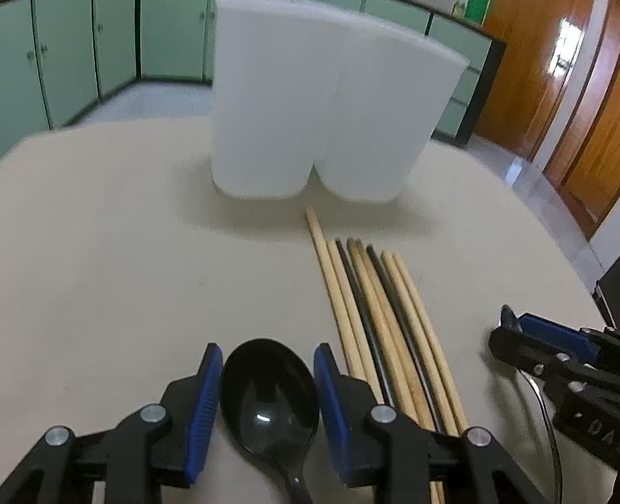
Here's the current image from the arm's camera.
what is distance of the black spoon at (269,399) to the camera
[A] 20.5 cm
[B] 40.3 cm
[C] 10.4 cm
[C] 10.4 cm
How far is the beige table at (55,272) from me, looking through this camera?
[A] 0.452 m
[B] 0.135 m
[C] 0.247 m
[B] 0.135 m
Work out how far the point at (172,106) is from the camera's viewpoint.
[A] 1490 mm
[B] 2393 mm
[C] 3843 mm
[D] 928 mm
[A] 1490 mm
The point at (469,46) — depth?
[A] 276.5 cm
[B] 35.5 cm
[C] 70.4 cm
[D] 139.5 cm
[D] 139.5 cm
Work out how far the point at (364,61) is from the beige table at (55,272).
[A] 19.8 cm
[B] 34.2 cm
[A] 19.8 cm
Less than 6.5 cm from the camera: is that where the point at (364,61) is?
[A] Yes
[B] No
[B] No
